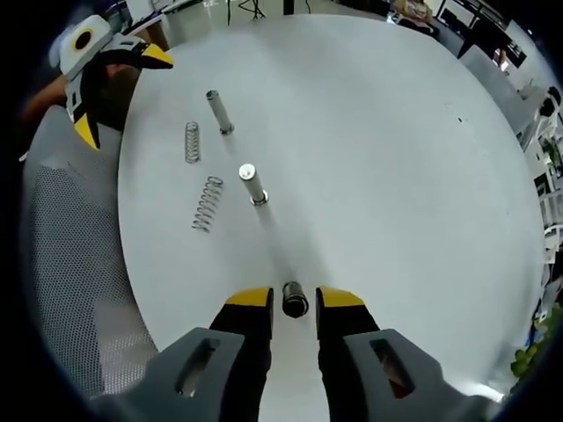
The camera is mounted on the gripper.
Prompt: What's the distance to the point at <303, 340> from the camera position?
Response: 135 mm

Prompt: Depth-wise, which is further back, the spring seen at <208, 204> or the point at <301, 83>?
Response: the point at <301, 83>

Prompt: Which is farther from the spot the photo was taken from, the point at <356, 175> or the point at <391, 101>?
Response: the point at <391, 101>

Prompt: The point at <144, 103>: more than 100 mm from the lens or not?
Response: yes

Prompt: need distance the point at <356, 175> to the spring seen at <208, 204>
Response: 150 mm

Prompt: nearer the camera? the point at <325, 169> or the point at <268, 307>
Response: the point at <268, 307>

